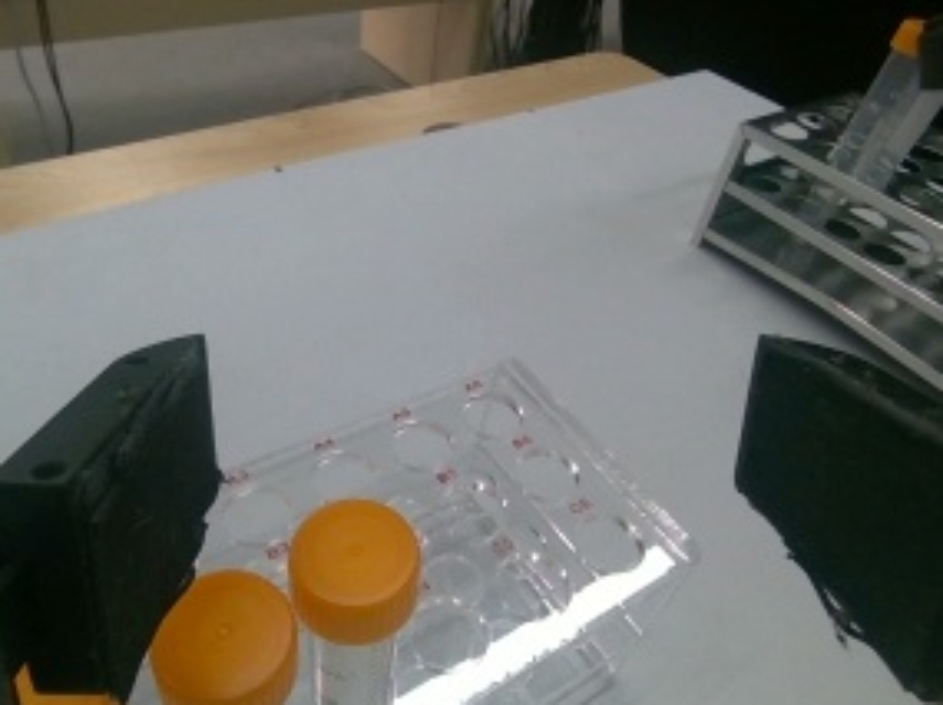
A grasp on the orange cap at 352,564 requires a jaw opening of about 19 mm.
